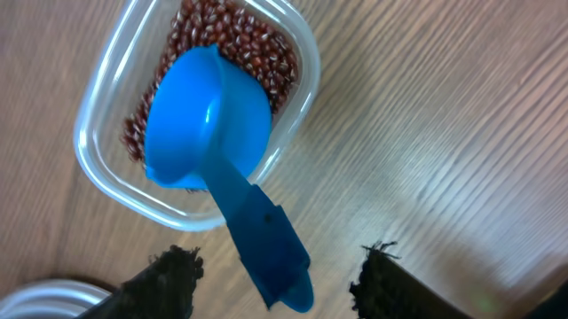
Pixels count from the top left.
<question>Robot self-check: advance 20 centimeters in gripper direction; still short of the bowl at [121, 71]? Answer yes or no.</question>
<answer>no</answer>
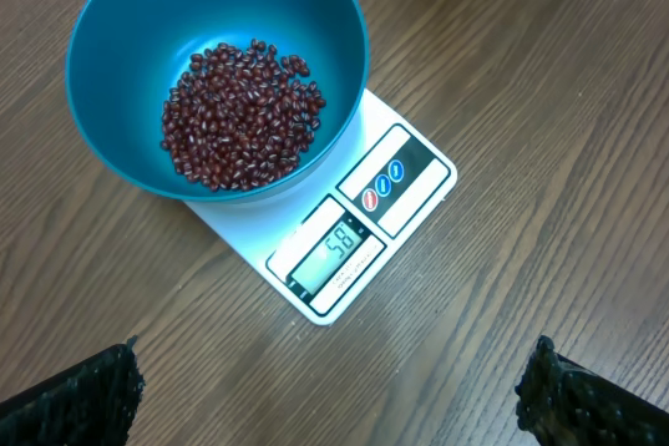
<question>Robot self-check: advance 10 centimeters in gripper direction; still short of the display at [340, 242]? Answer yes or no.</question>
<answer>yes</answer>
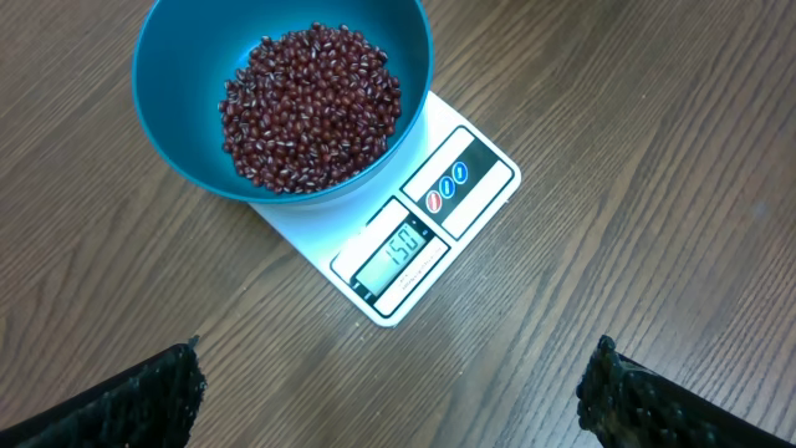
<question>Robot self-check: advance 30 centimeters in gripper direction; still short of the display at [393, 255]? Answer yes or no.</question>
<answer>no</answer>
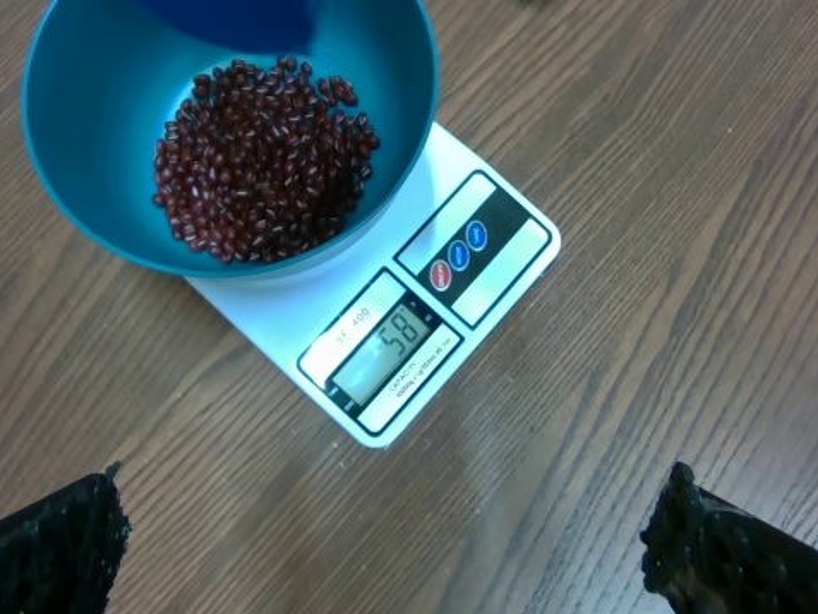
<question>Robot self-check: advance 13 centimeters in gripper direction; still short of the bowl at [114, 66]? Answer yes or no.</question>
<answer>yes</answer>
